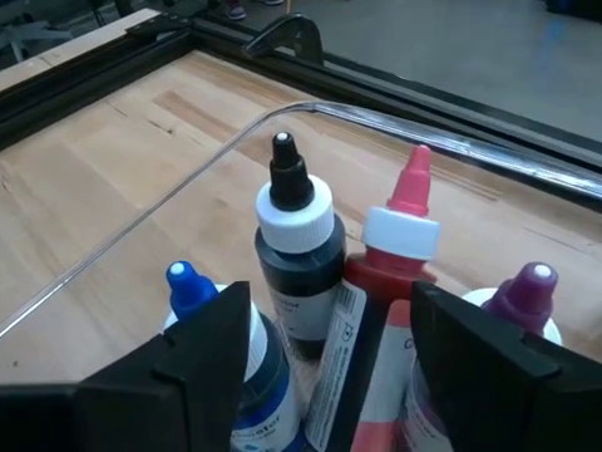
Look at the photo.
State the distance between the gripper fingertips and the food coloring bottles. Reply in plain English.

The food coloring bottles is 0.030 m away.

